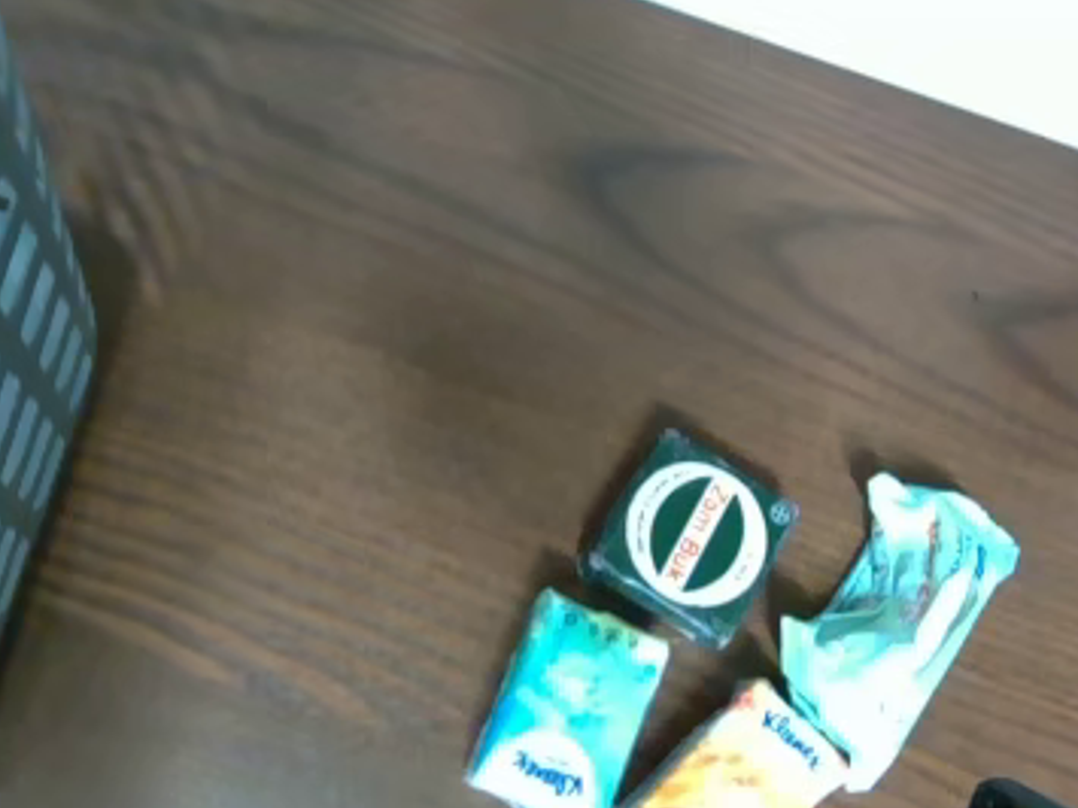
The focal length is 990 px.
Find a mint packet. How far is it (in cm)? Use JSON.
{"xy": [587, 666], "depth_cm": 35.8}
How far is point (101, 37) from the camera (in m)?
0.429
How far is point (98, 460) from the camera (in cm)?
38.7
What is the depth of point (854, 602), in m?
0.390
